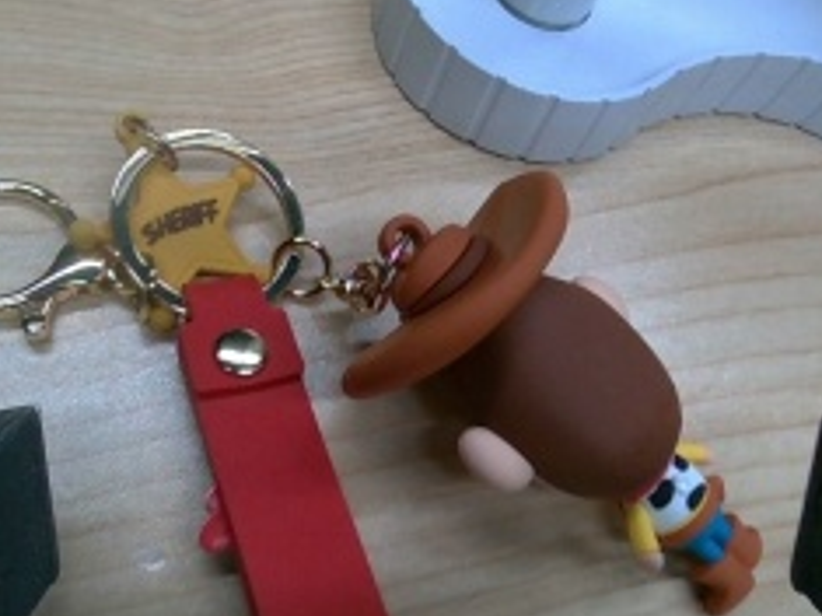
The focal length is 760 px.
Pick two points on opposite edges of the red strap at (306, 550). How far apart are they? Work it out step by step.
Physical size ≈ 1.6 cm
Endpoints: (243, 572), (356, 534)
Size in the image = √((356 - 243)² + (572 - 534)²) = 119 px
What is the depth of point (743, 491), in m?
0.127
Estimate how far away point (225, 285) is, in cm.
11.3
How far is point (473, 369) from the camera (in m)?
0.103
